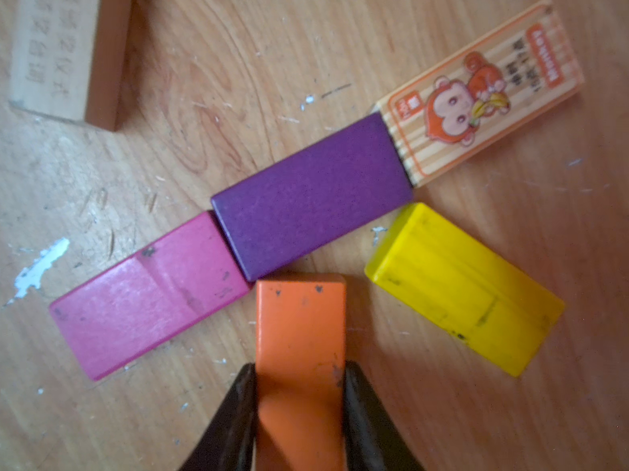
A horizontal scan of the image sees the purple block at (339,183) before the magenta block at (179,280). At which edge, right or left, does the scan finish?

left

Of the yellow block at (430,263) and the magenta block at (179,280), how many sit further right in the photo than the magenta block at (179,280): none or one?

one

Is the pixel column number of the yellow block at (430,263) higher than that of the image's centre column?

yes

